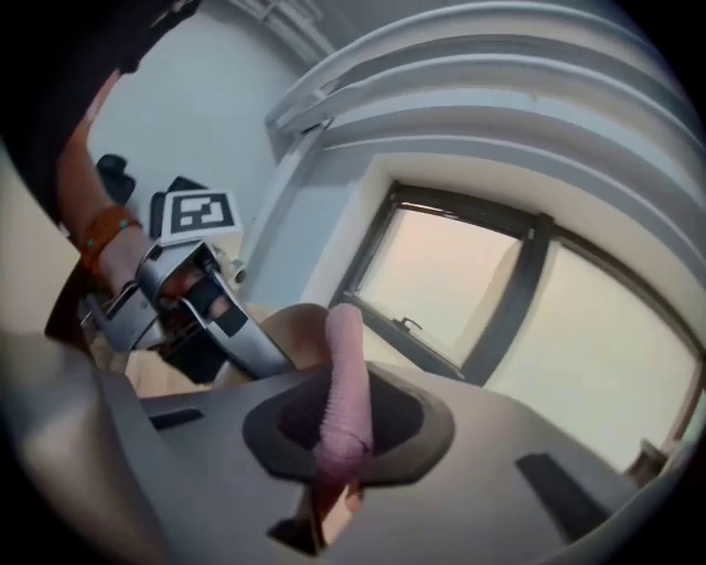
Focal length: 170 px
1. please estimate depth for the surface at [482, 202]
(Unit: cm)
Close to 70.0 cm.
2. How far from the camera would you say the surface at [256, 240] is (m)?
Roughly 1.164 m from the viewpoint.
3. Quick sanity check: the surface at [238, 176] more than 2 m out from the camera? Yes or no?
no
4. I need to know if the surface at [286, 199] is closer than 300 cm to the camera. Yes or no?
yes
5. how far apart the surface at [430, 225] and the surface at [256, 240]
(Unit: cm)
Just about 123.6 cm.
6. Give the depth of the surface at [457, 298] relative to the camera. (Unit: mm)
764 mm or so.
